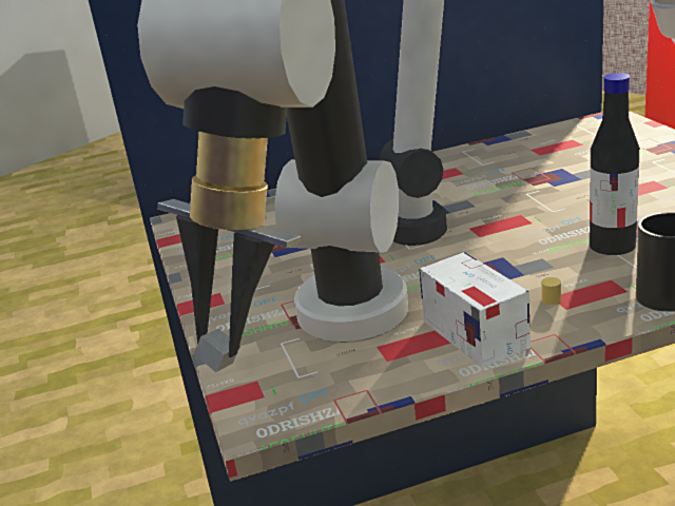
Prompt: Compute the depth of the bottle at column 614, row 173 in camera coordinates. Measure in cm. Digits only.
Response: 105.6

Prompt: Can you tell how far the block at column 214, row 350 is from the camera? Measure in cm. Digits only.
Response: 72.1

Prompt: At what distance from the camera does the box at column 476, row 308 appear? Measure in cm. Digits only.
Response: 89.2

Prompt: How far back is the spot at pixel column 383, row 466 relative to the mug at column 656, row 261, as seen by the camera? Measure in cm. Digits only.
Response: 95.1

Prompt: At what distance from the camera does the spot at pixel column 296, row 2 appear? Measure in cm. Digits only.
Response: 60.7

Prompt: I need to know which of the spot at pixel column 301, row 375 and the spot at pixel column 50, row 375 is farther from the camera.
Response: spot at pixel column 50, row 375

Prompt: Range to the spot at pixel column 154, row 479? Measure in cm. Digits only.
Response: 209.0

